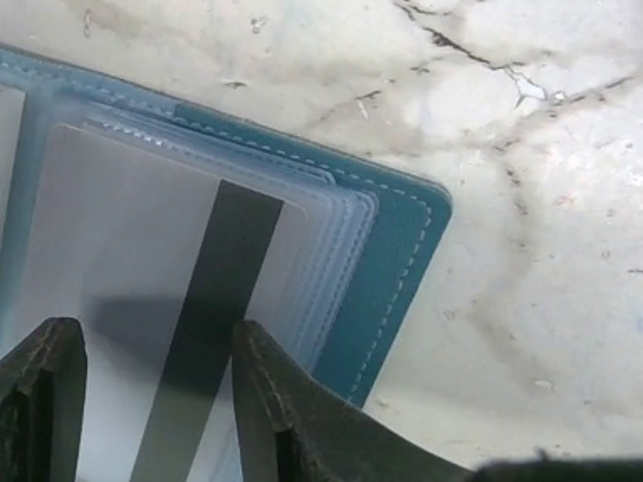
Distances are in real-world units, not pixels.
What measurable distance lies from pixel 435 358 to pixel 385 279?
23 millimetres

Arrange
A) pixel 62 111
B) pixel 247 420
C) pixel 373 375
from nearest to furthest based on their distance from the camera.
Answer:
1. pixel 247 420
2. pixel 62 111
3. pixel 373 375

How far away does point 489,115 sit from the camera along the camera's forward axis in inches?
5.60

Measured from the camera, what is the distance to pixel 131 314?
16.0cm

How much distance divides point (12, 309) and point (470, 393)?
0.349 feet

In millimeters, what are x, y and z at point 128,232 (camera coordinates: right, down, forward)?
(-42, -2, 153)

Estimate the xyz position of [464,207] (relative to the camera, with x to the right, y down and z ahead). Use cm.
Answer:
(2.7, -0.7, 15.0)

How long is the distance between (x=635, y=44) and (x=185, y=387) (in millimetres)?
113

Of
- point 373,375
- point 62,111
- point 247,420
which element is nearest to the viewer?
point 247,420

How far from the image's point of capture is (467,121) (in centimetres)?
14.3

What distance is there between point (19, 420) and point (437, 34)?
0.097 metres

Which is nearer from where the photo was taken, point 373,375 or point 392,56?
point 392,56

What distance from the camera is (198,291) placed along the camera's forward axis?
0.157 metres

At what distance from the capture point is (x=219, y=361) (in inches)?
6.45

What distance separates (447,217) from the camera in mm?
151

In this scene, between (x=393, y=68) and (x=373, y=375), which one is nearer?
(x=393, y=68)

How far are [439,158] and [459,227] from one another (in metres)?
0.015

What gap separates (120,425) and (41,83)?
0.085 metres

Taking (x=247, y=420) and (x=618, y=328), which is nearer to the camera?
(x=247, y=420)

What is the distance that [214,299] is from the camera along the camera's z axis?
0.516 ft

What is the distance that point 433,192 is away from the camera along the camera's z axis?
0.487 feet

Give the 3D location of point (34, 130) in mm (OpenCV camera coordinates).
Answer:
(-61, -24, 147)

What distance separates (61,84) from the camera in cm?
14.5
